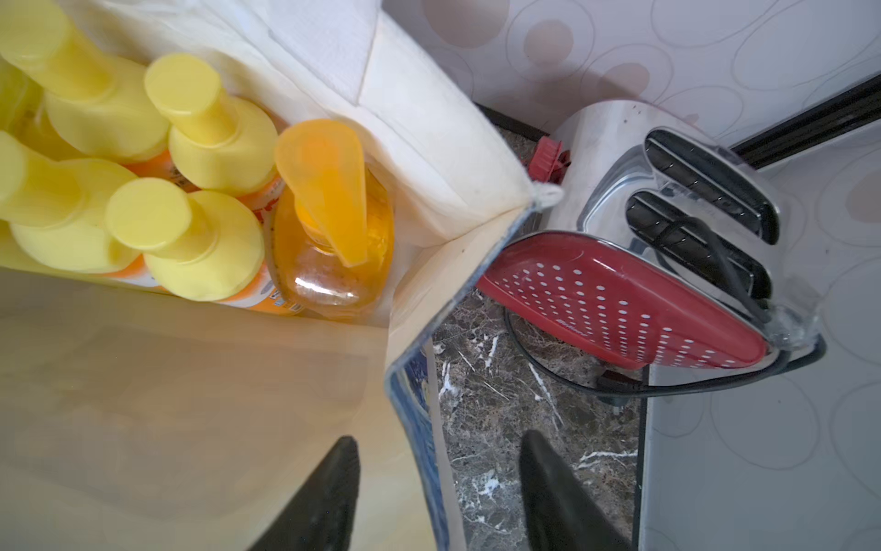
To be in line with the orange pump at (x=333, y=229), the fingertips should slide 3.8 cm left.
In this image, the red white-dotted toaster at (x=620, y=295) sits on the gripper's right.
For the fingertips to be even with the red white-dotted toaster at (x=620, y=295), the arm must advance 15.8 cm.
